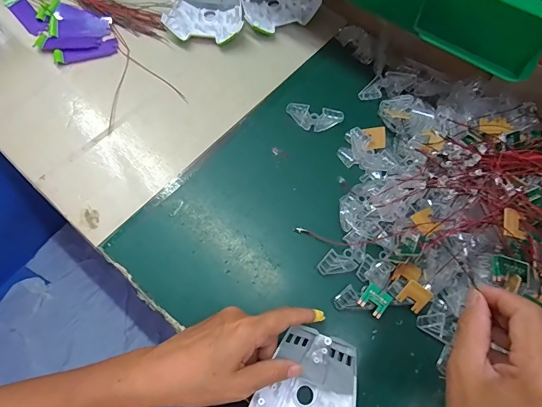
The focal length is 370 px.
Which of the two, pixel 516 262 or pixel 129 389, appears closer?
pixel 129 389

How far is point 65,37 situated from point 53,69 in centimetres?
5.0

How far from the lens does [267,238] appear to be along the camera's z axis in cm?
39.5

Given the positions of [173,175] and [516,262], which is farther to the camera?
[173,175]

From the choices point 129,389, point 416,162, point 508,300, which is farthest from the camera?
point 416,162

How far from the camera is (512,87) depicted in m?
0.41

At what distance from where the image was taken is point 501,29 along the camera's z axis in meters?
0.33

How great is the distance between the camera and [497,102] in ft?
1.38

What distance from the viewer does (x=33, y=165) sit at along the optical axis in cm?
41.6

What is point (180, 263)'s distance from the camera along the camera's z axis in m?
0.38

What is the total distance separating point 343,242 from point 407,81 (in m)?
0.22

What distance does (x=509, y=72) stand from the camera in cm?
35.1

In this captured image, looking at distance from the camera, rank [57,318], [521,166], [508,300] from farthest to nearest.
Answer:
1. [57,318]
2. [521,166]
3. [508,300]

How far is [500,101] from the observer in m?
0.42

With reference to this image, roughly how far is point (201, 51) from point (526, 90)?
0.39 metres

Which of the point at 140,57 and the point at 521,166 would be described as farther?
the point at 140,57

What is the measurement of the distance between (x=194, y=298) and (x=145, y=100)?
0.25m

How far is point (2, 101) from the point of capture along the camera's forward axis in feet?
1.49

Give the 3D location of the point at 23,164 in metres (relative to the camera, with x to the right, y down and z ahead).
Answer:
(-0.281, -0.044, 0.418)

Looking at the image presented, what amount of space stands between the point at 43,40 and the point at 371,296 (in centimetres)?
51.2

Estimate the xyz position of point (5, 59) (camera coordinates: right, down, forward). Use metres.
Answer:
(-0.353, -0.192, 0.490)

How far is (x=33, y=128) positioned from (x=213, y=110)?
215mm

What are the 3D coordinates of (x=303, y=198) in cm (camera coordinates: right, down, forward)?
(3.7, -0.6, 40.9)
